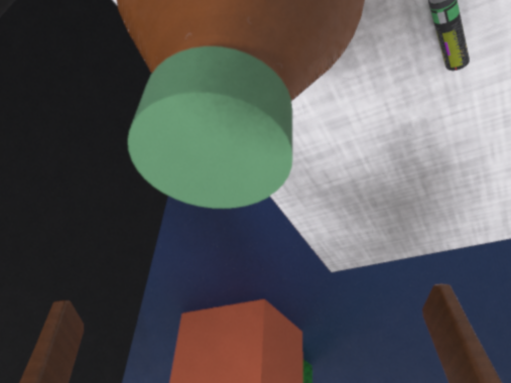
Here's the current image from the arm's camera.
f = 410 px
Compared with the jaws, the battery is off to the right.
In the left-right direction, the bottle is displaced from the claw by 5 mm left.
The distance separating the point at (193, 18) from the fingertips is 85 mm.
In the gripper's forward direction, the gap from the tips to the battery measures 166 mm.
